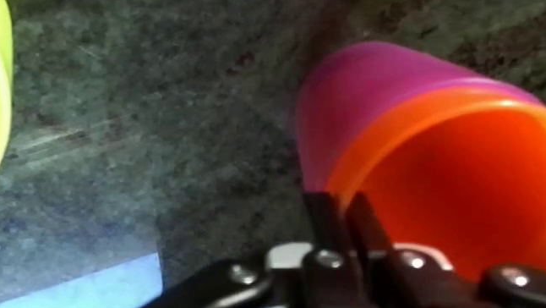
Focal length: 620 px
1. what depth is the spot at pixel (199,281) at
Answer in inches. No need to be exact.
About 5 inches.
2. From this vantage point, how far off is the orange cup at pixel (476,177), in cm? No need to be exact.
That's 22 centimeters.
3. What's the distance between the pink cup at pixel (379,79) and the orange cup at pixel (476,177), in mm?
About 59 millimeters.
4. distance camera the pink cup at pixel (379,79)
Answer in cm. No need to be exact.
The camera is 19 centimeters from the pink cup at pixel (379,79).
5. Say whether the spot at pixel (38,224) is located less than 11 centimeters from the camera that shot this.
nope
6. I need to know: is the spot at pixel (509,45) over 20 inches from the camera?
nope
